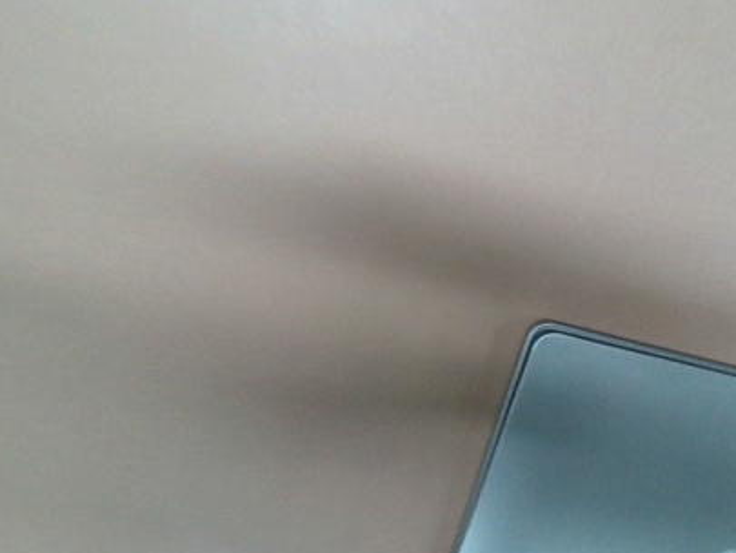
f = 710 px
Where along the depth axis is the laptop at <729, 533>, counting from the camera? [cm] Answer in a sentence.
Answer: Looking through the camera, the laptop at <729, 533> is about 36.0 cm away.
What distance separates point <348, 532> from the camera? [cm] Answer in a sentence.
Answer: Point <348, 532> sits 37.2 cm from the camera.
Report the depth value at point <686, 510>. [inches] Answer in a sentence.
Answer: Point <686, 510> has a depth from the camera of 14.0 in.
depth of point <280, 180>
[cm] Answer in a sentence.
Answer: Point <280, 180> has a depth from the camera of 32.2 cm.
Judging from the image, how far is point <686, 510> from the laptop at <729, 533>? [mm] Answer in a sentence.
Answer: The estimated distance from the laptop at <729, 533> to point <686, 510> is 32 mm.
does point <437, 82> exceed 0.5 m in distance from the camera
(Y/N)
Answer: N
